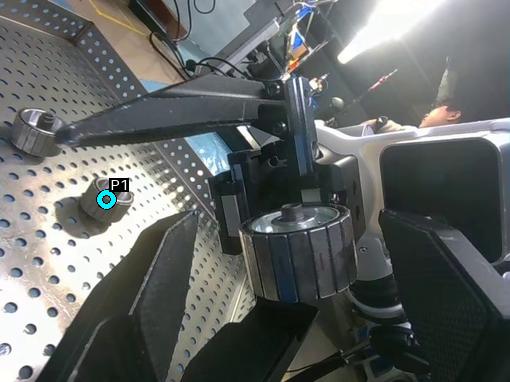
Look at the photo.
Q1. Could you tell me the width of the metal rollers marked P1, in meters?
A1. 0.033 m

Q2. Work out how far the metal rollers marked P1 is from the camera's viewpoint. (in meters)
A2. 0.236 m

